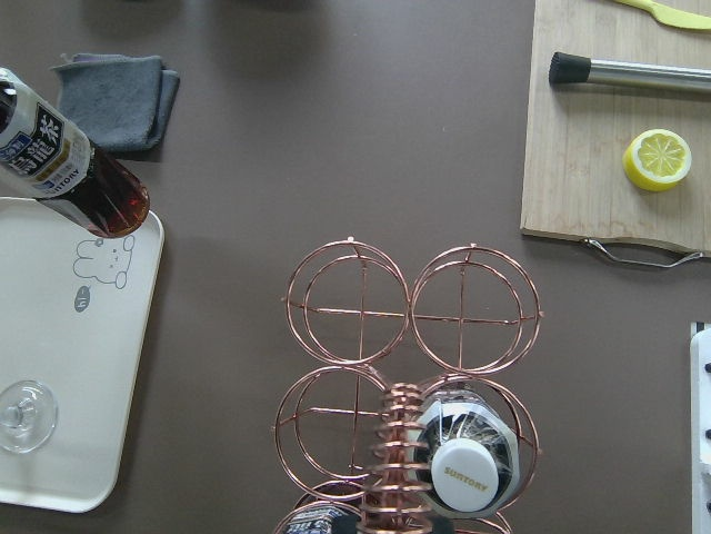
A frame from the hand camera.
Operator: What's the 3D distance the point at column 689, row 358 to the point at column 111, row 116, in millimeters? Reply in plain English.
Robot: Measured point to point, the point at column 689, row 358 and the point at column 111, row 116 are 658 mm apart.
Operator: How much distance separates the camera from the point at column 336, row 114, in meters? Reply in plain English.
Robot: In camera coordinates, the point at column 336, row 114 has a depth of 0.585 m.
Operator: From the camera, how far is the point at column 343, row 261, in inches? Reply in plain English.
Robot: The estimated depth of the point at column 343, row 261 from the camera is 21.2 in.
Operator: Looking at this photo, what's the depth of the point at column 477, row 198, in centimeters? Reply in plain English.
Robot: The point at column 477, row 198 lies at roughly 54.7 cm from the camera.
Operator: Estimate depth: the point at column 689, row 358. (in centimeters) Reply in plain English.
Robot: The point at column 689, row 358 appears at a camera distance of 49.0 cm.
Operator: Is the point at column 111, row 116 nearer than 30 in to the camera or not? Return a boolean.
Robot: True
